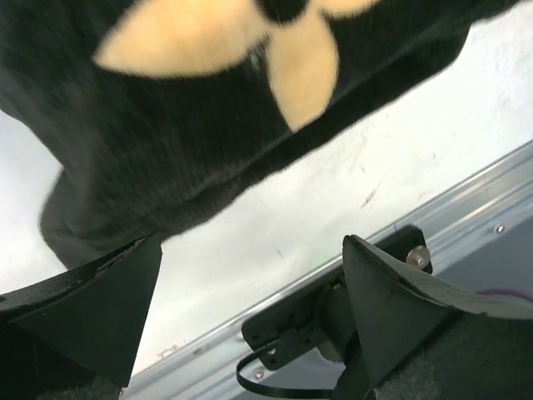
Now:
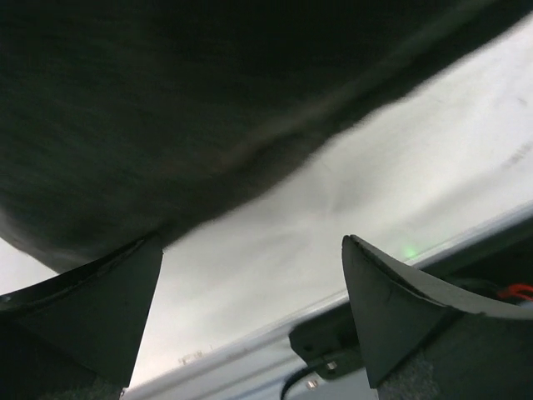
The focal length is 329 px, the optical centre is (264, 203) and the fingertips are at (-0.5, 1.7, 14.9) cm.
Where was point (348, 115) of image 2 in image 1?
[267, 167]
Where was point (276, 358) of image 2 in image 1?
[231, 352]
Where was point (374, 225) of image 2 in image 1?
[292, 241]
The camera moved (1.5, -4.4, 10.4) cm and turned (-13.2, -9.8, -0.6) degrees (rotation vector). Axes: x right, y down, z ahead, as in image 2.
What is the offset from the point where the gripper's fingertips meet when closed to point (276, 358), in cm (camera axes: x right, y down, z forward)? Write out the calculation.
Match in image 1: (231, 352)
Lens distortion: small
Corrected for the turn = (231, 352) rotated by (13.2, 9.8, 0.6) degrees = (287, 268)
Shift in y = 268 - 358 = -90 px
Pixels from centre = 268 - 203 = 65 px
Depth = (focal length * move down - pixels from centre * move ahead) / shift = (329 * (-4.4) - 65 * 10.4) / (-90) = (-1447.6 - 676) / (-90) = -2123.6 / (-90) = 23.6 cm
Right of the camera = (x - centre x) * depth / focal length = (276 - 264) * 23.6 / 329 = 0.9 cm
Down from the camera = (y - centre y) * depth / focal length = (358 - 203) * 23.6 / 329 = 11.1 cm
Offset = (right, down, depth) - fingertips = (0.9, 11.1, 23.6) - (-0.5, 1.7, 14.9) = (1.4, 9.4, 8.7) cm
Between the fingers? no
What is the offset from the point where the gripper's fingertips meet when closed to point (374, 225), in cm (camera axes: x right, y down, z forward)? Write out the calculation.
Match in image 1: (292, 241)
Lens distortion: small
Corrected for the turn = (292, 241) rotated by (13.2, 9.8, 0.6) degrees = (350, 165)
Shift in y = 165 - 225 = -60 px
Pixels from centre = 165 - 203 = -38 px
Depth = (focal length * move down - pixels from centre * move ahead) / shift = (329 * (-4.4) - (-38) * 10.4) / (-60) = (-1447.6 - (-395.2)) / (-60) = -1052.4 / (-60) = 17.5 cm
Right of the camera = (x - centre x) * depth / focal length = (374 - 264) * 17.5 / 329 = 5.9 cm
Down from the camera = (y - centre y) * depth / focal length = (225 - 203) * 17.5 / 329 = 1.2 cm
Offset = (right, down, depth) - fingertips = (5.9, 1.2, 17.5) - (-0.5, 1.7, 14.9) = (6.4, -0.5, 2.6) cm
Between the fingers? no
